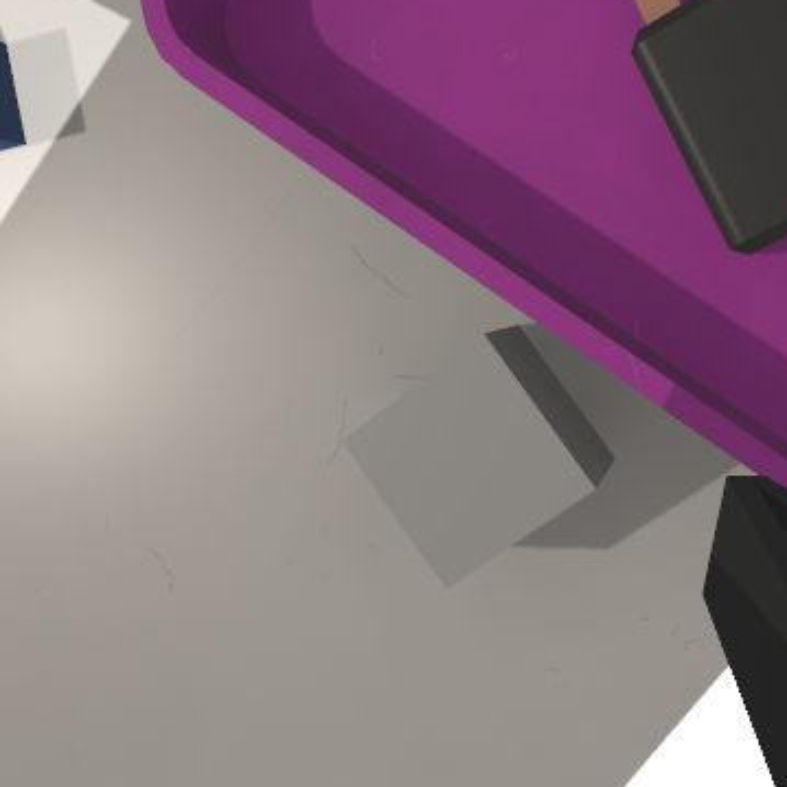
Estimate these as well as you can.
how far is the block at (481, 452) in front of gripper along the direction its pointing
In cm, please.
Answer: About 7.2 cm
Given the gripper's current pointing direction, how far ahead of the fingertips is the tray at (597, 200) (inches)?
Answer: About 4.4 in
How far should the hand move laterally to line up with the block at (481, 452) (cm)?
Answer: Right by 3.0 cm
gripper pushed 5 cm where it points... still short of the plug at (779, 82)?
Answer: Yep
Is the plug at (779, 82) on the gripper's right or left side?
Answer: Right
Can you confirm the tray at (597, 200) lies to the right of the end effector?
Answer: Yep
